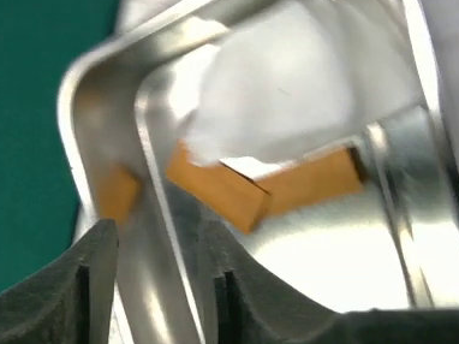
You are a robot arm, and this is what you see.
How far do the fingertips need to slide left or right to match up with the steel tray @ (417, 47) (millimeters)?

70 mm to the right.

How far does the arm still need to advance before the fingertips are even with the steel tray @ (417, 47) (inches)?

0.8 in.

